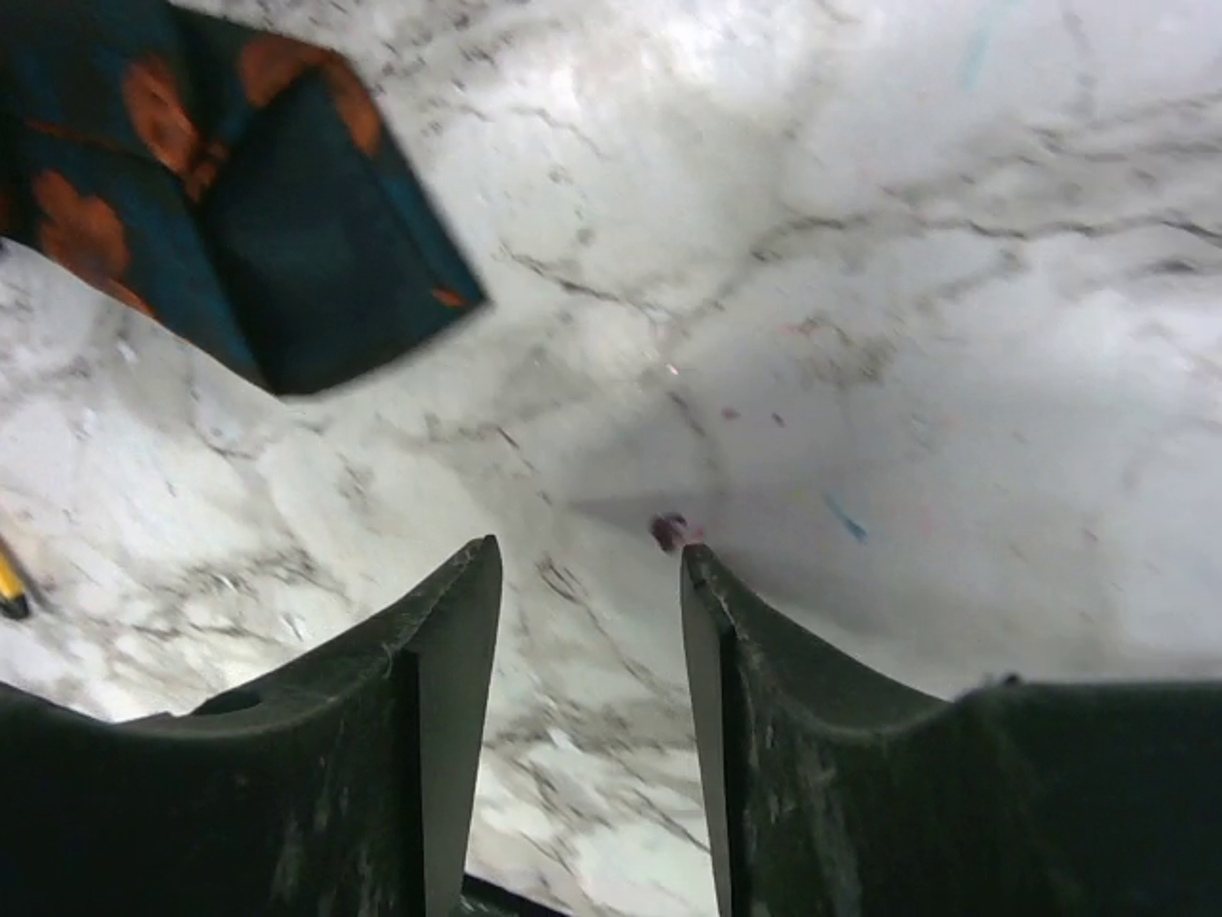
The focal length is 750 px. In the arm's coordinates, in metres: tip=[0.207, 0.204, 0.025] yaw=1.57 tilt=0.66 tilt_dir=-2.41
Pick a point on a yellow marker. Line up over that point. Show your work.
Yellow marker: pixel (14, 606)
Spot straight below the gripper: (619, 532)
Offset right in the picture: about -0.279 m
Offset up in the picture: about -0.091 m
Picture right, in the arm's axes = (cos(yaw), sin(yaw)) = (cos(1.57), sin(1.57)) = (0.001, 1.000)
Picture up, in the arm's axes = (-sin(yaw), cos(yaw)) = (-1.000, 0.001)
Move = offset right * picture right + offset up * picture up = -0.279 * (0.001, 1.000) + (-0.091) * (-1.000, 0.001) = (0.091, -0.279) m
New position = tip + move = (0.207, 0.204) + (0.091, -0.279) = (0.298, -0.075) m
Length of the move = sqrt(0.091^2 + (-0.279)^2) = 0.293 m
Already lined up (within 0.02 m)? 0.293 >= 0.02, so no
